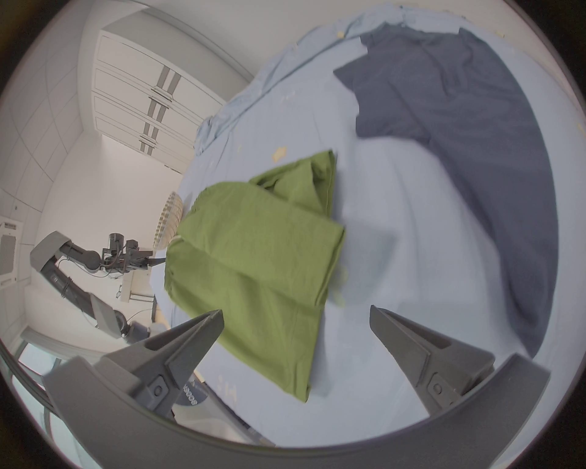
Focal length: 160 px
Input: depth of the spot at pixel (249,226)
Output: Maybe 18.0 cm.
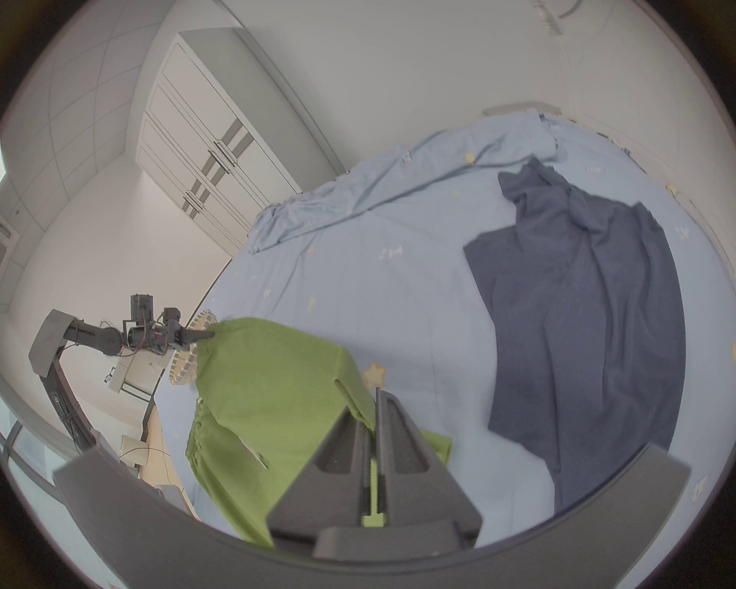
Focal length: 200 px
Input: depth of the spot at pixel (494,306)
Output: Maybe 22.5 cm.
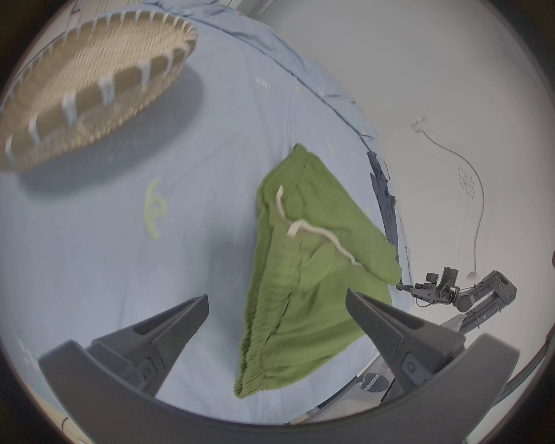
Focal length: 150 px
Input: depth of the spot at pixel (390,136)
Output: Maybe 105.0 cm.
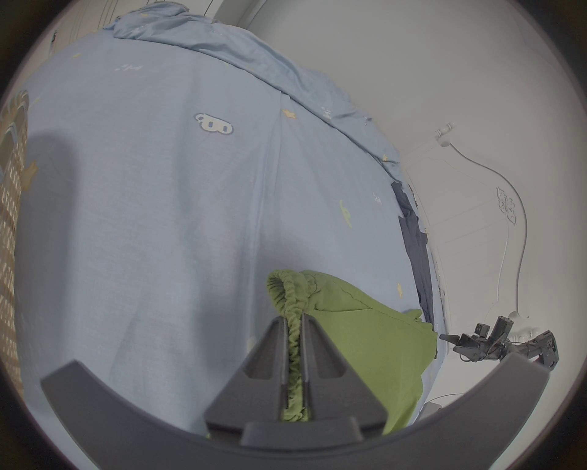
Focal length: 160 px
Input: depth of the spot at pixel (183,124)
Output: Maybe 13.5 cm.
